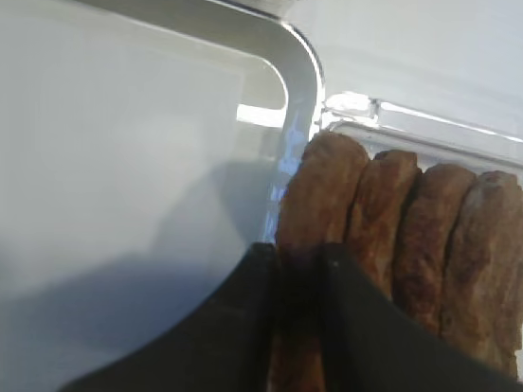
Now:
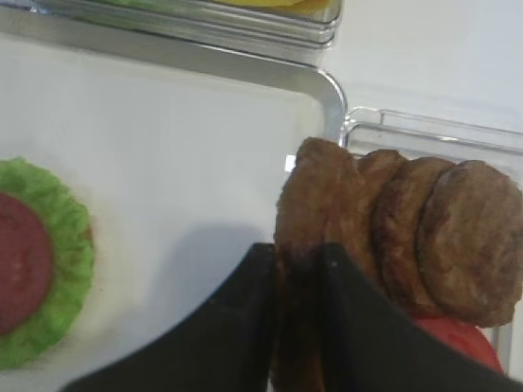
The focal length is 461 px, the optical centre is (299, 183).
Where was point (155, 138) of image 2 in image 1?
[28, 106]
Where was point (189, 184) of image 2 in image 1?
[82, 179]
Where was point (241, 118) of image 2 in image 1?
[166, 85]
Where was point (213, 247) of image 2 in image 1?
[119, 274]
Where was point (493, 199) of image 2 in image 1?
[510, 229]
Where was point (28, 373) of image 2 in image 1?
out of view
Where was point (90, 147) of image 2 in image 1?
out of view
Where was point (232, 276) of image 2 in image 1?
on the gripper
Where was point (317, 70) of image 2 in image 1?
[285, 25]
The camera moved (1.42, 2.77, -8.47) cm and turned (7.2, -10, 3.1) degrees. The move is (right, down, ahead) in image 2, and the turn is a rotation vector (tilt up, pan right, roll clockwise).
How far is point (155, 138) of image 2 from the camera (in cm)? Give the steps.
Same point in image 1: (28, 106)
Lens distortion: small
With the camera's turn undone = (28, 106) rotated by (-7.2, 10, -3.1) degrees = (127, 180)
Parallax in y = 180 − 138 = 42 px
Pixels from centre = 180 − 183 = -3 px
Depth = (focal length × move down − pixels from centre × move ahead) / parallax = (461 × 2.77 − (-3) × (-8.47)) / 42 = (1276.97 − 25.41) / 42 = 1251.56 / 42 = 29.8 cm
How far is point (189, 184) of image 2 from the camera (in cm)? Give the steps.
Same point in image 1: (82, 179)
Lens distortion: small
With the camera's turn undone = (82, 179) rotated by (-7.2, 10, -3.1) degrees = (174, 245)
Parallax in y = 245 − 184 = 61 px
Pixels from centre = 245 − 183 = 62 px
Depth = (focal length × move down − pixels from centre × move ahead) / parallax = (461 × 2.77 − 62 × (-8.47)) / 61 = (1276.97 − (-525.14)) / 61 = 1802.11 / 61 = 29.5 cm
